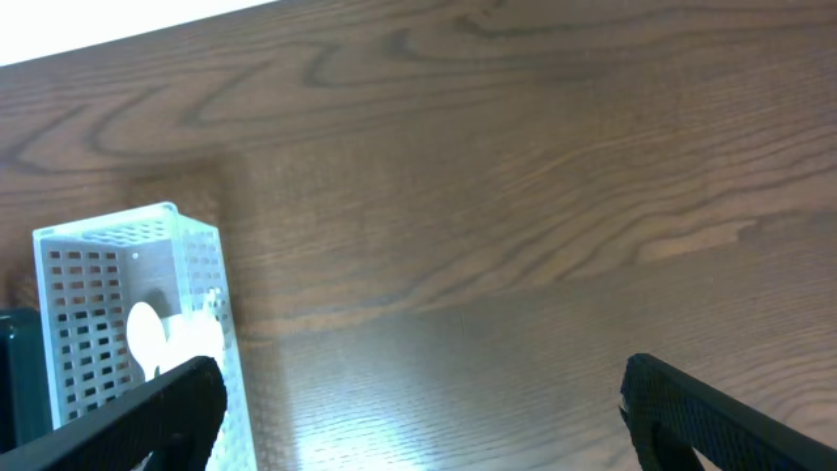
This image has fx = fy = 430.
Question: Tell me how far the end effector's fingertips are from the white spoon at (147, 334).
(A) 41.3 cm (B) 60.4 cm
Answer: (A) 41.3 cm

Question: Advance the TCP 19 cm along its approach direction: would it remain short of the white basket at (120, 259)?
(A) No (B) Yes
Answer: (B) Yes

Question: You're trying to reach the white basket. Move left or right?
(A) left (B) right
Answer: (A) left

